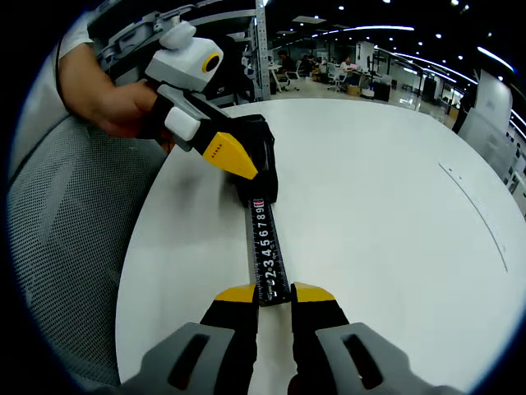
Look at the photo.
How much jaw opening does the tape measure at (269, 269) require? -> 0.021 m
